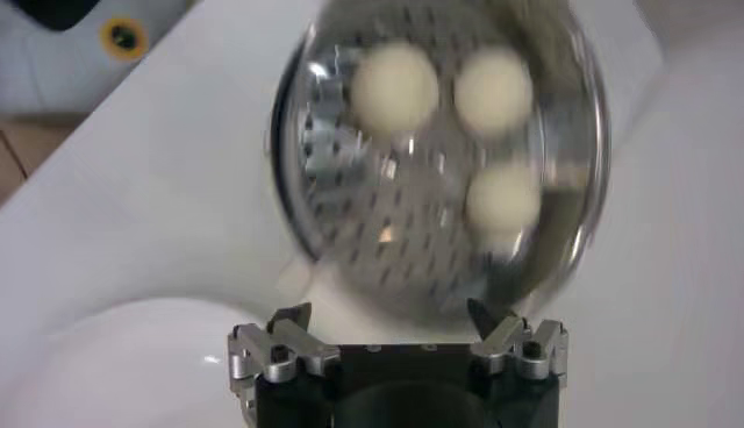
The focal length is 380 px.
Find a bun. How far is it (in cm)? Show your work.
Location: (395, 86)
Opposite edges: (387, 44), (400, 132)
Size in pixels = √((400 - 387)² + (132 - 44)²) = 89 px
Physical size ≈ 7.5 cm
Depth = focal length × physical size / size in pixels = 380 × 7.5 / 89 = 32.0 cm
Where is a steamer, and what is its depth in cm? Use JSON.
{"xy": [350, 209], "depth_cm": 33.2}
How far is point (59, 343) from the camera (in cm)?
35.7
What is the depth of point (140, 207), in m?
0.397
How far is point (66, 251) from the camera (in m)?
0.375
